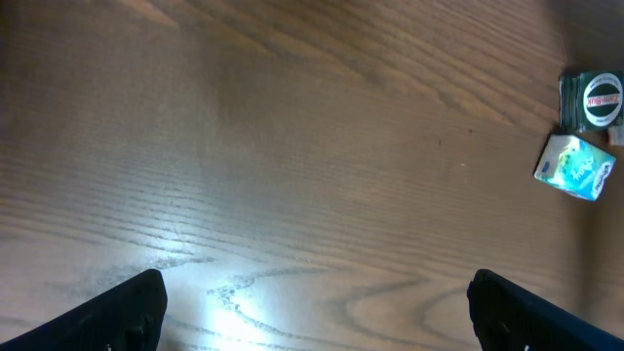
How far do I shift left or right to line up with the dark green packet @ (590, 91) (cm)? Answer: Best guess: 29.9 cm to the right.
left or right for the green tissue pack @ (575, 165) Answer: Right for the green tissue pack @ (575, 165).
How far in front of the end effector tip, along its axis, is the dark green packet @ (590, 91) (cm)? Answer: That'd be 27.5 cm.
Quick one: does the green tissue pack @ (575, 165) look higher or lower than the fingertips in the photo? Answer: In the photo, the green tissue pack @ (575, 165) appears higher than the fingertips.
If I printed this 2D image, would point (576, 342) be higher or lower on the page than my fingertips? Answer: In the 2D image, point (576, 342) appears lower than the fingertips.
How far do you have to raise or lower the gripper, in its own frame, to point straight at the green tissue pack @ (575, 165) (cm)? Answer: You'd move 6.9 cm down.
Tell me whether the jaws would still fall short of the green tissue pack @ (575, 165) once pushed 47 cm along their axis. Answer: No.
